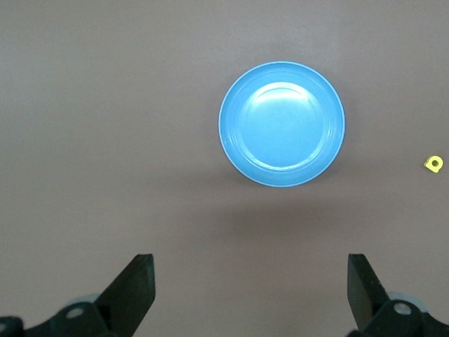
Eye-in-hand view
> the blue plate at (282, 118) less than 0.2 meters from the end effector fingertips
No.
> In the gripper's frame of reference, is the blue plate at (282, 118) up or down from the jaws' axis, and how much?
0.059 meters up.
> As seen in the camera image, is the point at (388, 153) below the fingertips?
No.
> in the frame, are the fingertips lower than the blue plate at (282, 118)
Yes.
